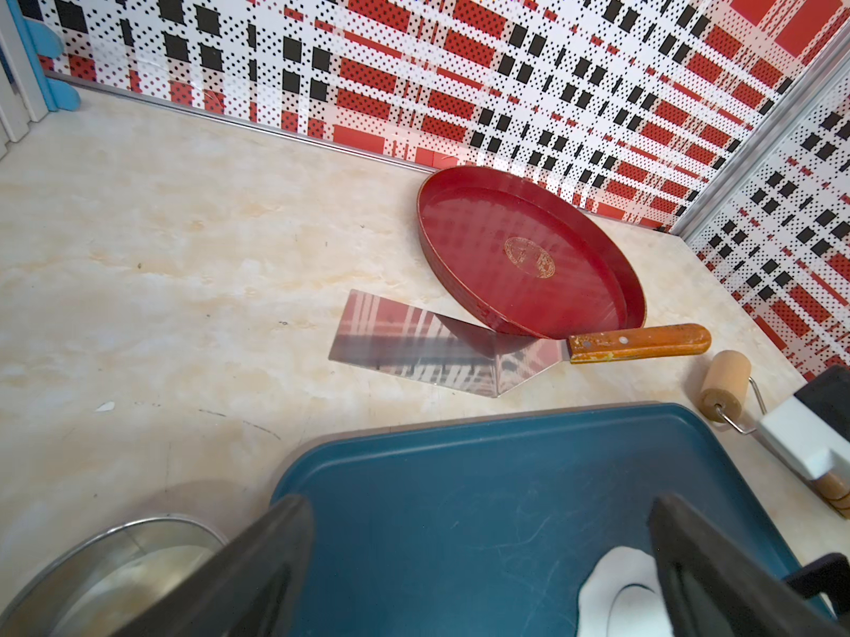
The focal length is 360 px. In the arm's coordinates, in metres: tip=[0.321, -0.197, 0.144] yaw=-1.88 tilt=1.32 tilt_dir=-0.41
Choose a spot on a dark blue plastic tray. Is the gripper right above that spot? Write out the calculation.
Dark blue plastic tray: pixel (469, 521)
Where the gripper would land: (379, 613)
Gap right in the picture ≈ 0.046 m
Gap up in the picture ≈ 0.044 m
Picture right, in the arm's axes = (cos(yaw), sin(yaw)) = (cos(-1.88), sin(-1.88)) = (-0.304, -0.953)
Picture up, in the arm's axes = (-sin(yaw), cos(yaw)) = (0.953, -0.304)
Move = gap right × picture right + gap up × picture up = 0.046 × (-0.304, -0.953) + 0.044 × (0.953, -0.304) = (0.028, -0.057) m
Target = tip + move = (0.321, -0.197) + (0.028, -0.057) = (0.349, -0.254) m
Length of the move = √(0.028² + (-0.057)²) = 0.064 m
Lined up (within 0.02 m)? 0.064 ≥ 0.02, so no
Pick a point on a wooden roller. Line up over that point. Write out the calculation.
Wooden roller: pixel (724, 388)
Where the gripper would land: (379, 613)
Gap right in the picture ≈ 0.312 m
Gap up in the picture ≈ 0.189 m
Picture right, in the arm's axes = (cos(yaw), sin(yaw)) = (cos(-1.88), sin(-1.88)) = (-0.304, -0.953)
Picture up, in the arm's axes = (-sin(yaw), cos(yaw)) = (0.953, -0.304)
Move = gap right × picture right + gap up × picture up = 0.312 × (-0.304, -0.953) + 0.189 × (0.953, -0.304) = (0.085, -0.355) m
Target = tip + move = (0.321, -0.197) + (0.085, -0.355) = (0.406, -0.552) m
Length of the move = √(0.085² + (-0.355)²) = 0.365 m
Lined up already (within 0.02 m)? 0.365 ≥ 0.02, so no
